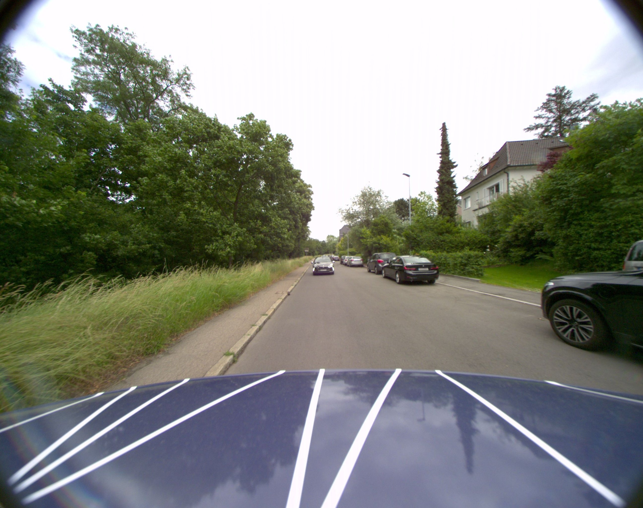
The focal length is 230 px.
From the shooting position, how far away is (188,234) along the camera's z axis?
17.9 m

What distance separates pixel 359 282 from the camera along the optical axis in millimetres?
13073

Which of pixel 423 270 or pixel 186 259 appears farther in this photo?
pixel 186 259

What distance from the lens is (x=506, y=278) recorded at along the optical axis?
38.3ft

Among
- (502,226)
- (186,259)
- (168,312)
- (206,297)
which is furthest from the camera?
(186,259)

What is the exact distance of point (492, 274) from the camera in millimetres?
13001

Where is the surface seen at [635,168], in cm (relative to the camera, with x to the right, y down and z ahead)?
(987, -279, 712)

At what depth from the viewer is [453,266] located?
42.7 ft

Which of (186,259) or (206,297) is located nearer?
(206,297)

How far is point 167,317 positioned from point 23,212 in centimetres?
715

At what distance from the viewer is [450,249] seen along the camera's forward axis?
675 inches

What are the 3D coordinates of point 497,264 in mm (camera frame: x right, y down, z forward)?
(11668, 552, 15100)

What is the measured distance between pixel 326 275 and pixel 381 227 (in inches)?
479

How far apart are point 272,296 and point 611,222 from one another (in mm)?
12202

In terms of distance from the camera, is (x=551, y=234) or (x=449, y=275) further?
(x=449, y=275)

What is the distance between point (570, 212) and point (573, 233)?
0.83 metres

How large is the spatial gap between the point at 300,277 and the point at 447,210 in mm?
21075

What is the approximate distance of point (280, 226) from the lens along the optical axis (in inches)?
570

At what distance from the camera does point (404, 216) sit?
6334cm

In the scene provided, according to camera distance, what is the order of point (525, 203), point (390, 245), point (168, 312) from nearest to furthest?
1. point (168, 312)
2. point (525, 203)
3. point (390, 245)

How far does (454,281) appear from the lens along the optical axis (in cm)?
1168

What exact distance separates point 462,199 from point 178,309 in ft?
110

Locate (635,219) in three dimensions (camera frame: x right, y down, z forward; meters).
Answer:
(9.91, -1.17, 7.16)
